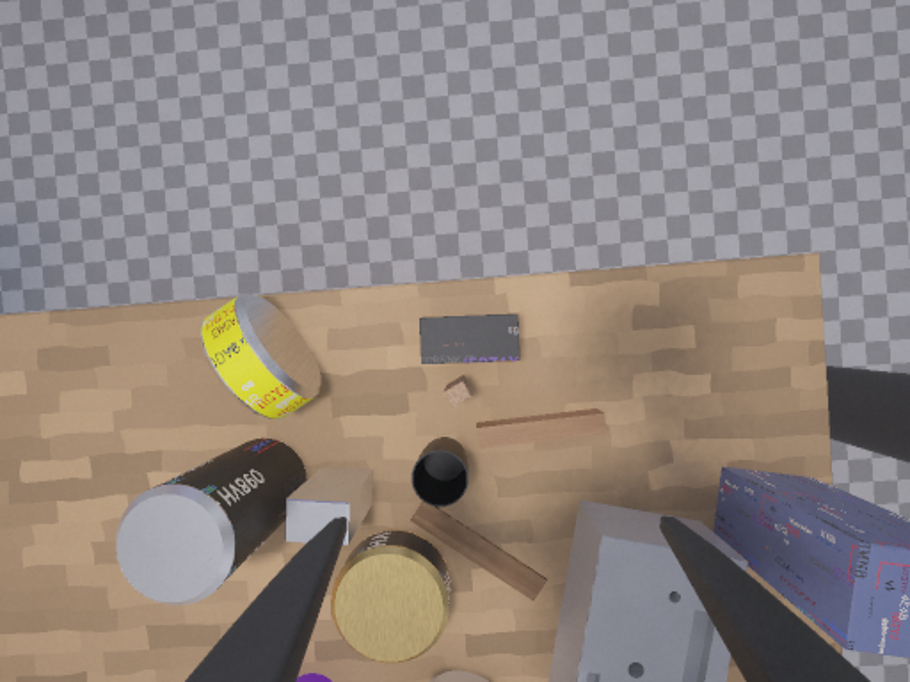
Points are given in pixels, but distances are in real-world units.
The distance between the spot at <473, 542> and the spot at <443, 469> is 6.0 cm.
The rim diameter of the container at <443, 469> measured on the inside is 3.6 cm.
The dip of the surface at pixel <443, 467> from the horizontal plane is 1 deg.
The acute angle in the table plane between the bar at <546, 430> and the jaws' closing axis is 7 deg.
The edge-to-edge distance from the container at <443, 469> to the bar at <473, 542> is 1.8 cm.
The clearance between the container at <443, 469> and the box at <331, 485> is 3.6 cm.
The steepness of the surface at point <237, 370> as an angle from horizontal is 8 deg.
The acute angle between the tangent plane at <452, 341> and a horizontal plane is 0 deg.
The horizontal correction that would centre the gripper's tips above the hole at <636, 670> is 18.4 cm.
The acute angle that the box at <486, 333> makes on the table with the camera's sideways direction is 2 deg.
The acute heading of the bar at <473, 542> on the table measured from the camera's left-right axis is 33 deg.
